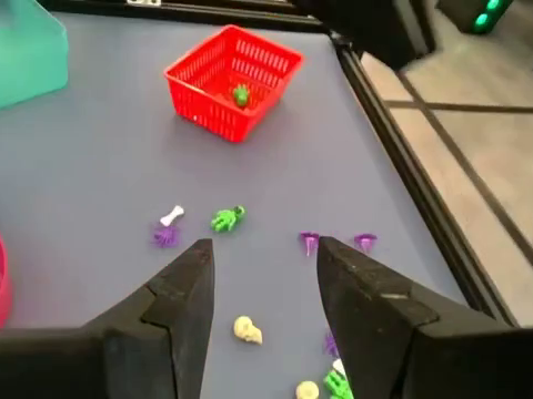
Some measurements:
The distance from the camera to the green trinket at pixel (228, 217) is 34.2 centimetres.
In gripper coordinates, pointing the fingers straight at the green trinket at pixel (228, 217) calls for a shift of 1.1 centimetres to the left and 8.1 centimetres down.
